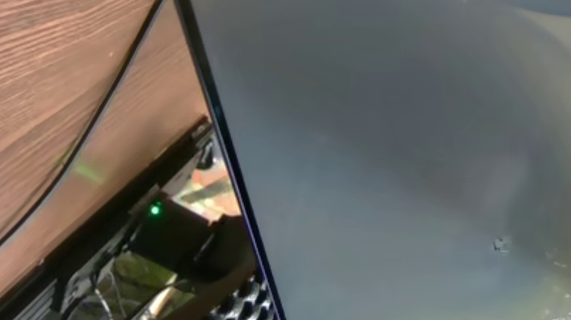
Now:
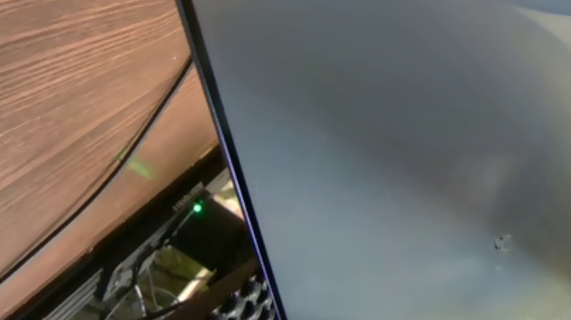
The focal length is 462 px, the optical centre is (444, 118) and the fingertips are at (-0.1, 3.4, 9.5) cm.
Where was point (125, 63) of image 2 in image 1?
[53, 61]
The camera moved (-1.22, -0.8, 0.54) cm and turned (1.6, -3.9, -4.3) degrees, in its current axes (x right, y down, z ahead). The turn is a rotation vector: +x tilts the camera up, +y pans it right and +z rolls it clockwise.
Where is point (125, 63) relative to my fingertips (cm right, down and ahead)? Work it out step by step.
In image 1: (53, 61)
Lens distortion: small
Corrected for the turn = (53, 61) rotated by (-1.6, 3.9, 4.3) degrees = (110, 50)
Parallax in x = 110 − 125 = -15 px
Pixels from centre = 110 − 444 = -334 px
Depth = (focal length × move right − pixels from centre × move ahead) ÷ parallax = (462 × (-1.22) − (-334) × 0.54) ÷ (-15) = (-563.64 − (-180.36)) ÷ (-15) = -383.28 ÷ (-15) = 25.6 cm
Right of the camera ≈ -17.9 cm
Down from the camera ≈ -3.1 cm
From the fingertips = (right, down, depth) − fingertips = (-17.9, -3.1, 25.6) − (-0.1, 3.4, 9.5) = (-17.8, -6.5, 16.1) cm
Would closing now pinch that exact spot? no
